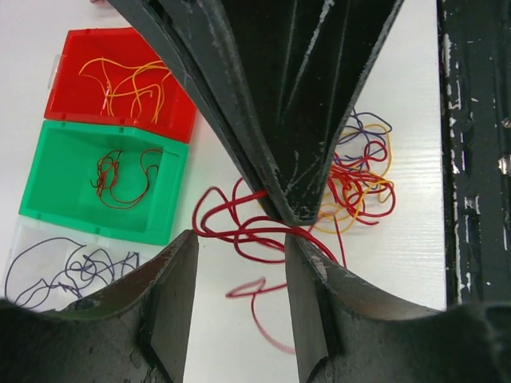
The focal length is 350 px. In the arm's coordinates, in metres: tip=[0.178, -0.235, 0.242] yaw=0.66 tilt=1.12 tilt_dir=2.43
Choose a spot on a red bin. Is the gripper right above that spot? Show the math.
Red bin: at (73, 68)
Where the gripper would land: (324, 249)
Gap right in the picture ≈ -0.294 m
Gap up in the picture ≈ 0.232 m
Picture right, in the arm's axes = (cos(yaw), sin(yaw)) = (cos(0.66), sin(0.66)) = (0.790, 0.613)
Picture up, in the arm's axes = (-sin(yaw), cos(yaw)) = (-0.613, 0.790)
Move = gap right * picture right + gap up * picture up = -0.294 * (0.790, 0.613) + 0.232 * (-0.613, 0.790) = (-0.374, 0.003) m
New position = tip + move = (0.178, -0.235) + (-0.374, 0.003) = (-0.196, -0.232) m
Distance to move = sqrt((-0.374)^2 + 0.003^2) = 0.374 m
Lined up (within 0.02 m)? 0.374 >= 0.02, so no
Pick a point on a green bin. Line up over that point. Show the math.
Green bin: at (65, 203)
Where the gripper would land: (324, 249)
Gap right in the picture ≈ -0.325 m
Gap up in the picture ≈ 0.062 m
Picture right, in the arm's axes = (cos(yaw), sin(yaw)) = (cos(0.66), sin(0.66)) = (0.790, 0.613)
Picture up, in the arm's axes = (-sin(yaw), cos(yaw)) = (-0.613, 0.790)
Move = gap right * picture right + gap up * picture up = -0.325 * (0.790, 0.613) + 0.062 * (-0.613, 0.790) = (-0.295, -0.150) m
New position = tip + move = (0.178, -0.235) + (-0.295, -0.150) = (-0.117, -0.385) m
Distance to move = sqrt((-0.295)^2 + (-0.150)^2) = 0.331 m
Already lined up (within 0.02 m)? 0.331 >= 0.02, so no
